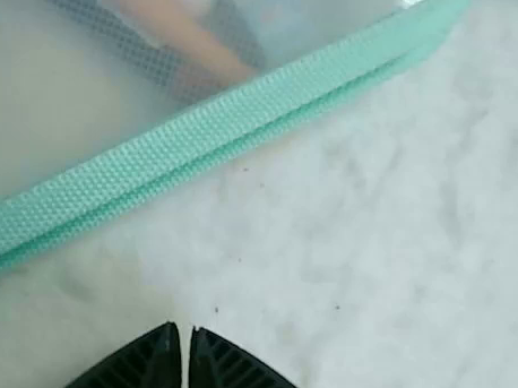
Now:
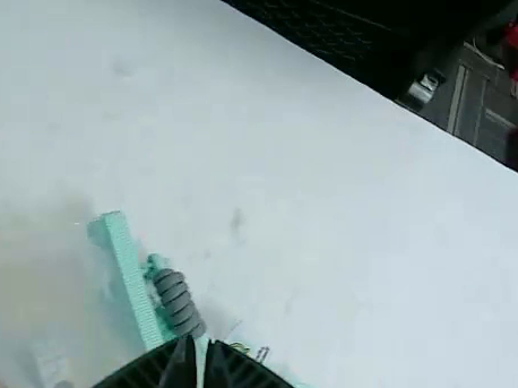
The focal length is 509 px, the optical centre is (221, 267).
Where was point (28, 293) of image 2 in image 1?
out of view
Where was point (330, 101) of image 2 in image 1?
out of view
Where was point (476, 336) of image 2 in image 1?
out of view
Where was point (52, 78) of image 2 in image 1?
out of view
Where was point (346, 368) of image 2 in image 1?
out of view
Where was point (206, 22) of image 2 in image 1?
out of view
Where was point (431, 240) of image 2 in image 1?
out of view
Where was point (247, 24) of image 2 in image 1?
out of view
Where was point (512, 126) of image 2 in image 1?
out of view
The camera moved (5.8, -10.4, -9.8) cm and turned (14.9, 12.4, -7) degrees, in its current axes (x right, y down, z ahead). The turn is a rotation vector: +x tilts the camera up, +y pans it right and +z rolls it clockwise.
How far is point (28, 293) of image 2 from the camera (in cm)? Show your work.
Same point in image 1: out of view, so can't triangulate
Depth ≈ 27.0 cm
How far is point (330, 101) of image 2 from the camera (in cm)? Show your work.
Same point in image 1: out of view, so can't triangulate
Depth ≈ 38.1 cm
